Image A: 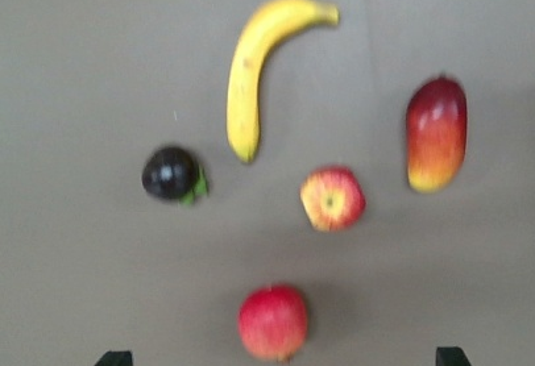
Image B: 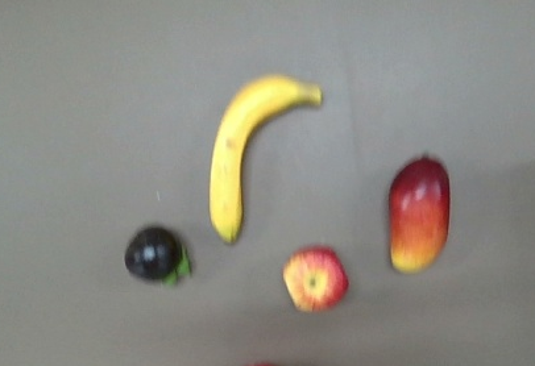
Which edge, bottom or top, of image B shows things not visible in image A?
top
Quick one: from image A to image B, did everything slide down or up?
down
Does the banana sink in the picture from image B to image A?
no
